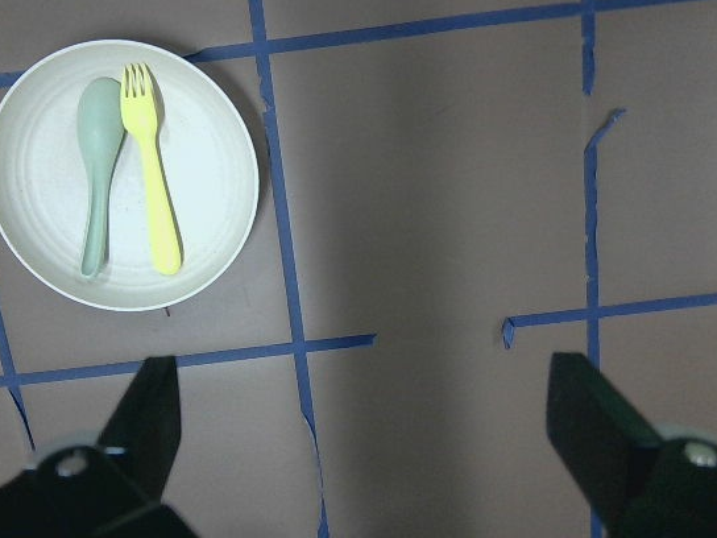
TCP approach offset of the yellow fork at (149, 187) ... 30.9 cm
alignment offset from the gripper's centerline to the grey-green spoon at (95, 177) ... Left by 18.6 cm, then up by 0.7 cm
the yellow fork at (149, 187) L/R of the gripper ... Left
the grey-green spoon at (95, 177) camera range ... 46.4 cm
